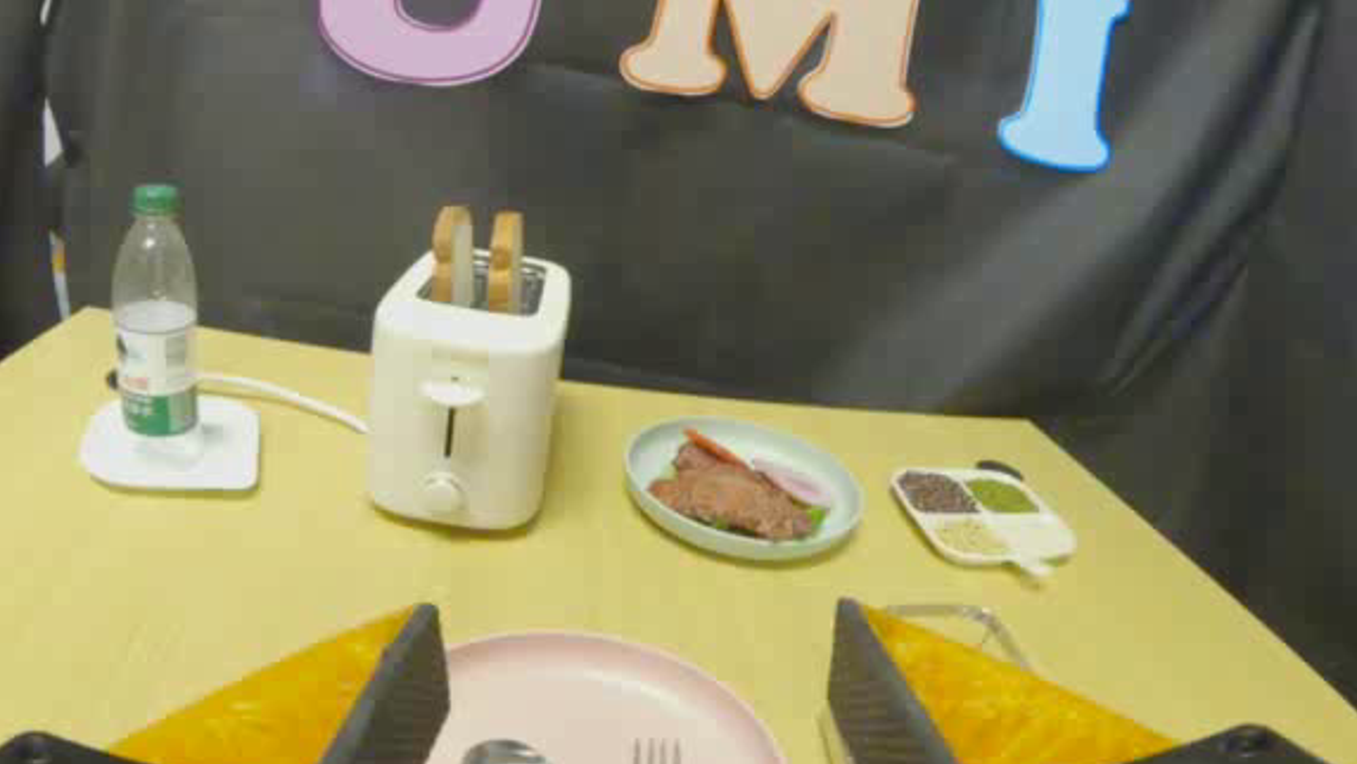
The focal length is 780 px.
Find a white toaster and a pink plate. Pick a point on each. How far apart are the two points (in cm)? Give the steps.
White toaster: pixel (466, 361), depth ≈ 46.6 cm
Pink plate: pixel (572, 694), depth ≈ 36.6 cm
Difference across the image ≈ 21.1 cm
Depth difference = 46.6 - 36.6 = 10.0 cm
Distance = √(difference across the image² + depth difference²) = √(21.1² + 10.0²) = 23.3 cm
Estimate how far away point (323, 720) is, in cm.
9.2
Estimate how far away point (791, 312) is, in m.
0.919
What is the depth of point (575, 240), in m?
0.863
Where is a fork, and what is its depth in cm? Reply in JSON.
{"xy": [655, 753], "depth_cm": 33.4}
